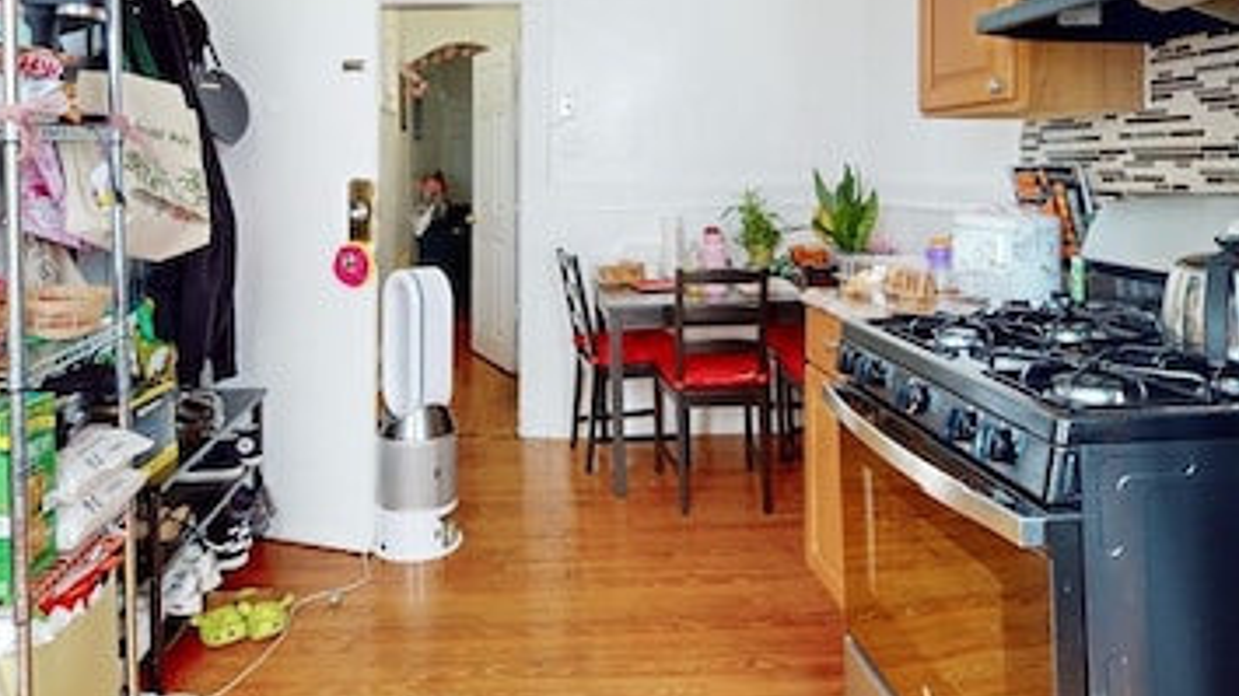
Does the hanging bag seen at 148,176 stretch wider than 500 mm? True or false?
False
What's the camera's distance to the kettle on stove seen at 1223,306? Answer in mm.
1909 mm
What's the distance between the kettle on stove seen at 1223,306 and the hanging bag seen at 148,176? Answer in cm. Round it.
218 cm
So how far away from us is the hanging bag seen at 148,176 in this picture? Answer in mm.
2692 mm
